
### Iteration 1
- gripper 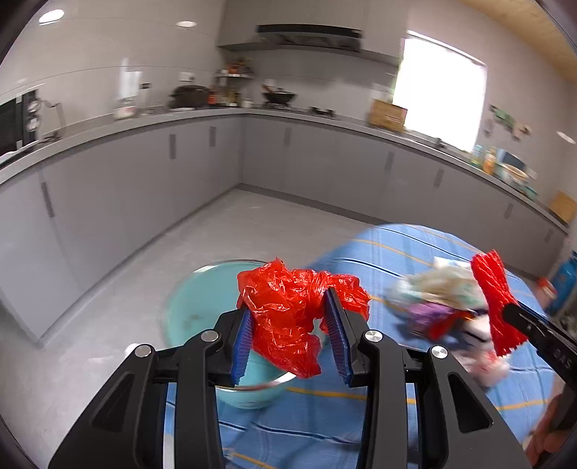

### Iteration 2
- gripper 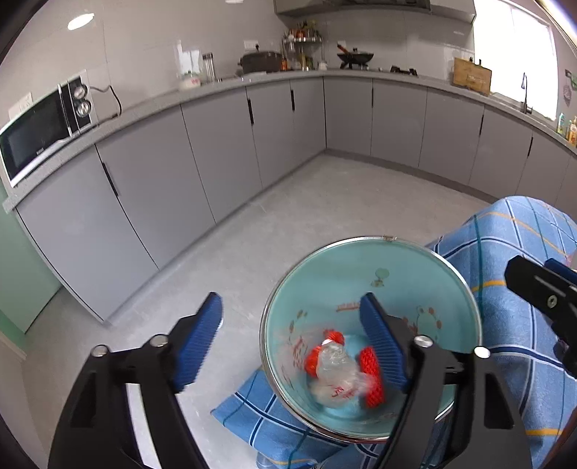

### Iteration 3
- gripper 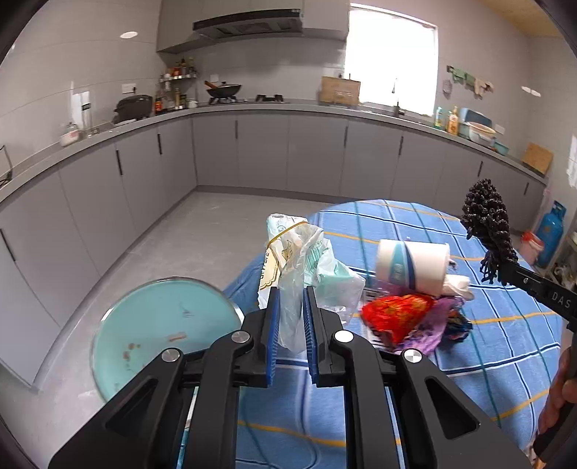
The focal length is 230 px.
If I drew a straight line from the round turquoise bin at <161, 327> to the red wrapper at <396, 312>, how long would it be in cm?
36.3 cm.

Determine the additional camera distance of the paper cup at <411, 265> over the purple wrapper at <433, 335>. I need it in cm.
5.0 cm.

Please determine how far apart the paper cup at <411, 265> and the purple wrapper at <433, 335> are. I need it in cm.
8.4 cm.

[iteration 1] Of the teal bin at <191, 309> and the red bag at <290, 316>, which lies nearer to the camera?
The red bag.

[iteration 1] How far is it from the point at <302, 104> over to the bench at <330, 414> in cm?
241.3 cm.

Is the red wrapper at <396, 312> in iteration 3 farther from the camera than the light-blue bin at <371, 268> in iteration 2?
No.

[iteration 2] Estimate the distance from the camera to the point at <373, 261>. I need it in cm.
27.7 cm.

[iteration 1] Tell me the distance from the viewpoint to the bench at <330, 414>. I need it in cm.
22.0 cm.

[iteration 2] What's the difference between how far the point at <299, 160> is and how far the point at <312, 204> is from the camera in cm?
26.6 cm.

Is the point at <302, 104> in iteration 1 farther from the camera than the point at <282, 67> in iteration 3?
Yes.

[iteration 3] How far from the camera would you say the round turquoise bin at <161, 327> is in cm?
32.5 cm.

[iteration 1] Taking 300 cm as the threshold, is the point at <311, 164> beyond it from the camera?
No.

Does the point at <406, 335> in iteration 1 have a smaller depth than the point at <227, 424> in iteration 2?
Yes.

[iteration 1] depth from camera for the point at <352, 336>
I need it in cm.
7.9 cm.

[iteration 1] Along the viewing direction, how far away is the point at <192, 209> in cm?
152.8 cm.

